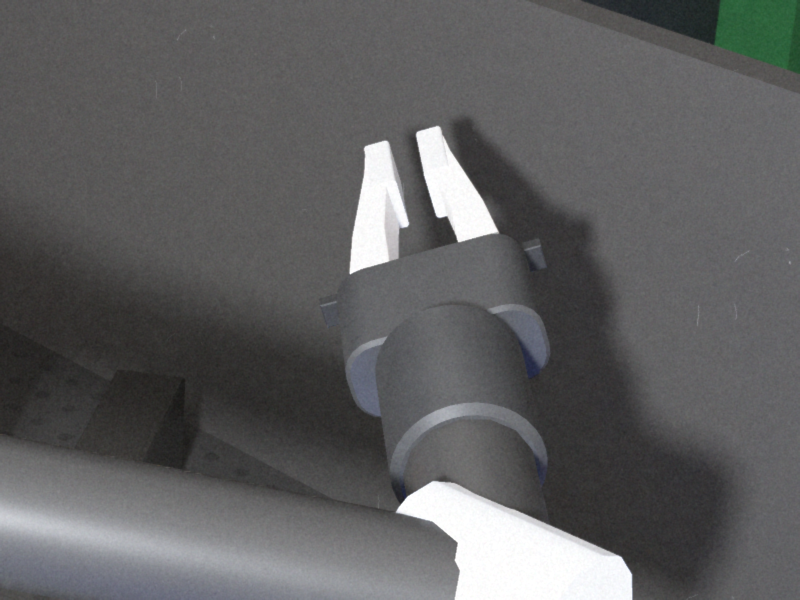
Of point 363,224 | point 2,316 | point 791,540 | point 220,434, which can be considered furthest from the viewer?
point 2,316

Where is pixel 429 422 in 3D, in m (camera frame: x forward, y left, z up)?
(0.785, -0.010, -0.040)

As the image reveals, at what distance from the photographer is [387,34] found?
1088 mm

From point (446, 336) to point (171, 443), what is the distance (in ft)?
1.260

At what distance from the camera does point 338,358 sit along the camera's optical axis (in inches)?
46.14

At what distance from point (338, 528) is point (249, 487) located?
0.098ft

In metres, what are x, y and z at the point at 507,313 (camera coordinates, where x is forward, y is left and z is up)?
(0.845, -0.038, -0.005)

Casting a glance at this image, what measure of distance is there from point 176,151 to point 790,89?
375mm

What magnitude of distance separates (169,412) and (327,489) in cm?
9.7

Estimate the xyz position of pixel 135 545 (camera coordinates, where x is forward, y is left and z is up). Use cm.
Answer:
(69.2, 7.7, -7.2)

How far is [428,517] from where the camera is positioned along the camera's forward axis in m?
0.728

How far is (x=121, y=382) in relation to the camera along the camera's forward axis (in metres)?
1.182

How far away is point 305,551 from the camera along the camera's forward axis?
0.703m

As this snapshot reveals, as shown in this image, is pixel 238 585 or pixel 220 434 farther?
pixel 220 434

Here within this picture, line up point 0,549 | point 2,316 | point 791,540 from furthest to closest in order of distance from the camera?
point 2,316
point 791,540
point 0,549

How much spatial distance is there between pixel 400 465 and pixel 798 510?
10.82 inches

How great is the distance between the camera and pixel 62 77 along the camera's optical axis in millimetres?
1254

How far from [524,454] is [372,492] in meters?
0.410

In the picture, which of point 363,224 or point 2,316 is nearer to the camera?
point 363,224

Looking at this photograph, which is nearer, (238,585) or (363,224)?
(238,585)

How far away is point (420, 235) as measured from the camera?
3.642 feet

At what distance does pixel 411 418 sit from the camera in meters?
0.791

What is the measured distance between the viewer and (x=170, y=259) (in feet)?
4.059
